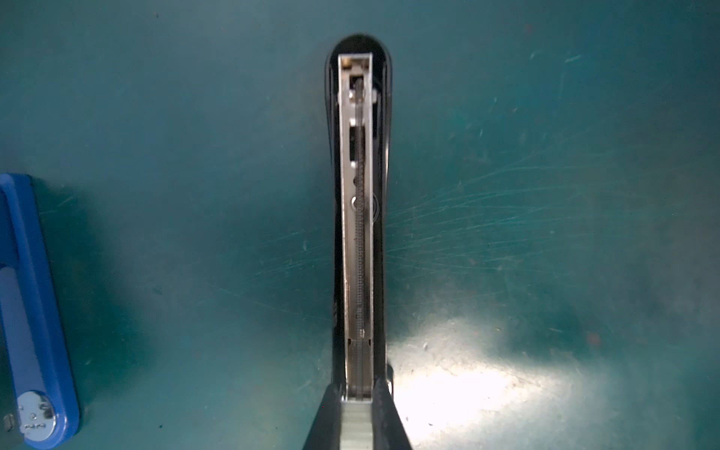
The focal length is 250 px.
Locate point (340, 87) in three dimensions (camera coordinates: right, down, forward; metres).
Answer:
(-0.007, -0.061, 0.108)

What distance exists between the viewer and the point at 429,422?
0.132m

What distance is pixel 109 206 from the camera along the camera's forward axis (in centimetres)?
14.8

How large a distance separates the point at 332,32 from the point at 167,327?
0.178m

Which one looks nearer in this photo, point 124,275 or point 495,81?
point 495,81

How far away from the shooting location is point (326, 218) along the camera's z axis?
0.133 meters

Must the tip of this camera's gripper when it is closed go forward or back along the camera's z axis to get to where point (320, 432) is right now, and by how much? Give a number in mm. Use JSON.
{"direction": "back", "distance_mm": 26}

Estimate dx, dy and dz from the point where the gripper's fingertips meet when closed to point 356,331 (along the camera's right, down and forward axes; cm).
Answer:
(0.1, -1.2, 2.1)

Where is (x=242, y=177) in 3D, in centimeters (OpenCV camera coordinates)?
(-6.2, -3.2, 13.8)

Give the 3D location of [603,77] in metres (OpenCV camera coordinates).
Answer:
(0.113, -0.070, 0.115)

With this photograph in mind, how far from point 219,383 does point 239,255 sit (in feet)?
0.230

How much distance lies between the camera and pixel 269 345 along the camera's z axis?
14.0 cm

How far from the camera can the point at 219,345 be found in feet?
0.472

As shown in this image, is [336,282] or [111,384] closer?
[336,282]

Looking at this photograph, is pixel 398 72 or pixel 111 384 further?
pixel 111 384

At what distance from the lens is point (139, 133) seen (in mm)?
143

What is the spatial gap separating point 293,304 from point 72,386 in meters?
0.147

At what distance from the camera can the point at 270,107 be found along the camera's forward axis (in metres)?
0.134

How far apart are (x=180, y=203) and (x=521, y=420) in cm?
21.1

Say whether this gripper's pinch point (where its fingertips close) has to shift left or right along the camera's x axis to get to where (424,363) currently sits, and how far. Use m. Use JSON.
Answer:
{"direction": "right", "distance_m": 0.036}

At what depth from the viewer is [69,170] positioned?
15.0 centimetres

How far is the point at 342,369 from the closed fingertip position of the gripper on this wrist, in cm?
2.4

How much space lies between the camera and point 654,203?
11.5 cm

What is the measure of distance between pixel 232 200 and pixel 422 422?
0.495ft

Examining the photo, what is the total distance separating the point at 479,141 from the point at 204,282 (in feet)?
0.532
